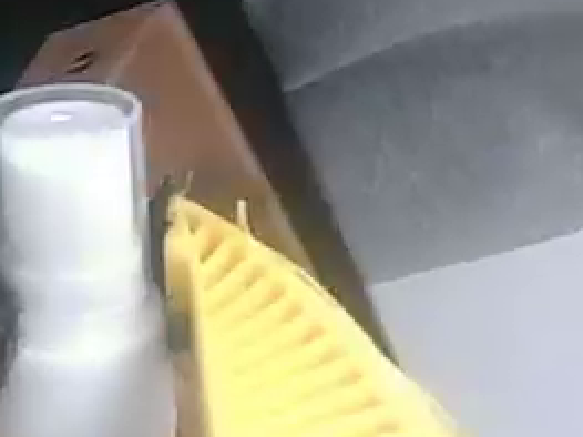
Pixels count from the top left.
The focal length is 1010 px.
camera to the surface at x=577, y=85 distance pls 46.8 cm
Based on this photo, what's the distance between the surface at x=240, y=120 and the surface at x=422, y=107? 9.4 cm
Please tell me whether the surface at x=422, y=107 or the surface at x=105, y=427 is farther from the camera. the surface at x=422, y=107
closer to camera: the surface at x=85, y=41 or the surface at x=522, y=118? the surface at x=85, y=41
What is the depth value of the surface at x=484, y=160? 51.8 cm
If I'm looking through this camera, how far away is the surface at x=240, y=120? 46.8 cm
